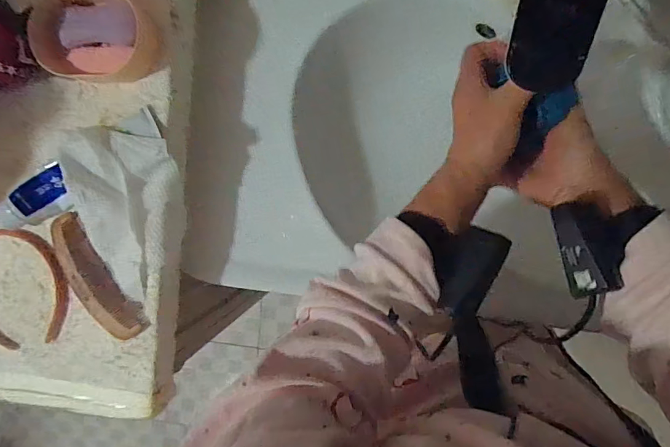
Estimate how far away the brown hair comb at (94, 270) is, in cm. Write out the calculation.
Edges: (53, 220), (134, 337)
Actual size ≈ 15.7 cm
Size in pixels = √((134 - 53)² + (337 - 220)²) = 142 px
Focal length ≈ 420 px
Distance = focal length · actual size / size in pixels = 420 · 15.7 / 142 = 46.4 cm
